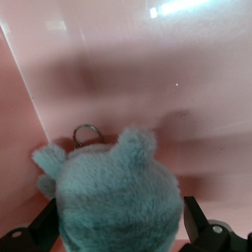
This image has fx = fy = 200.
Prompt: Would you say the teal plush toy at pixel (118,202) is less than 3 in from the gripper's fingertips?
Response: yes

